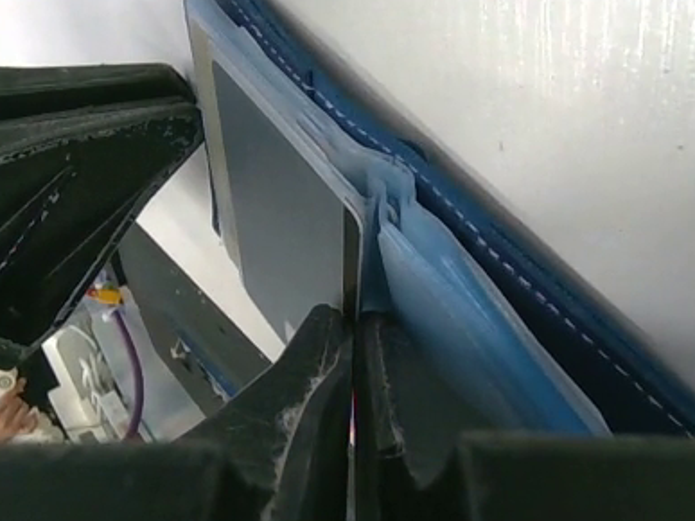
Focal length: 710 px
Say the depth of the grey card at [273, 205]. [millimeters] 166 millimeters
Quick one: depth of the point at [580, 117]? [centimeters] 8.7 centimeters
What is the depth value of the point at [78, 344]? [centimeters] 99.2 centimeters
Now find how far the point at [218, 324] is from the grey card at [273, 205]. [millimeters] 152 millimeters
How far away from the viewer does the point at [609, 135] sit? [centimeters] 8.4 centimeters
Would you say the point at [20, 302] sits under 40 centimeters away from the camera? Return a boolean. true
